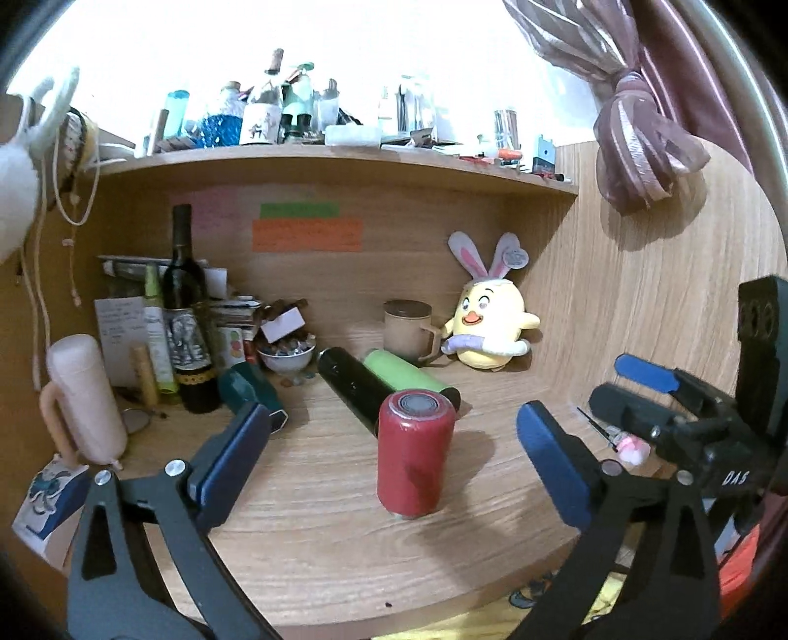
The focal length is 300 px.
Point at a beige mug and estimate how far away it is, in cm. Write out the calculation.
Location: (409, 327)
Endpoints: (383, 332), (441, 332)
Apparent size = 441 − 383 = 58 px
Actual size ≈ 10.8 cm
Depth = focal length × actual size ÷ apparent size = 300 × 10.8 ÷ 58 = 55.9 cm
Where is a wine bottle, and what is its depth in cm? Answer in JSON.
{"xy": [184, 292], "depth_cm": 32.7}
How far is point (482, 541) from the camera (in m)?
0.219
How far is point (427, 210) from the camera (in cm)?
58.5
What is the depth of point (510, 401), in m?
0.473
